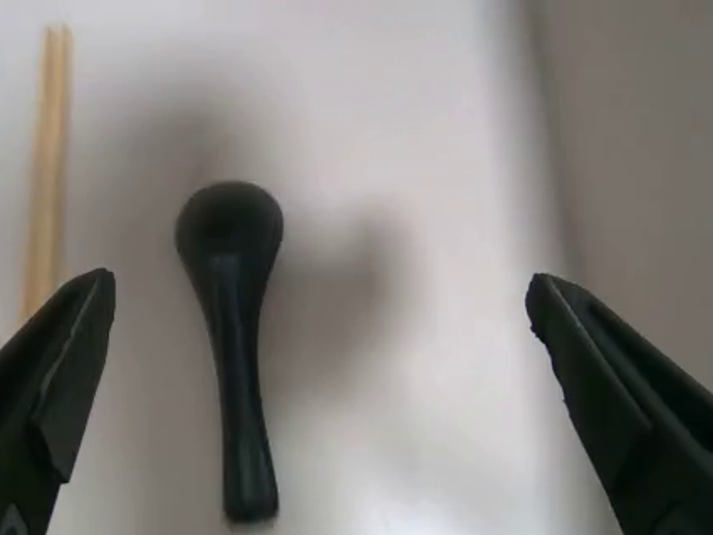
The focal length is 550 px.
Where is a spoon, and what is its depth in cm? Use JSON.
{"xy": [232, 363], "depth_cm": 23.7}
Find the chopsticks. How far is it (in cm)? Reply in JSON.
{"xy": [56, 168], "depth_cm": 26.4}
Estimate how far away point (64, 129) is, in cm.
27.0
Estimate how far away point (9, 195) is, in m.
0.261
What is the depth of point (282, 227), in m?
0.259
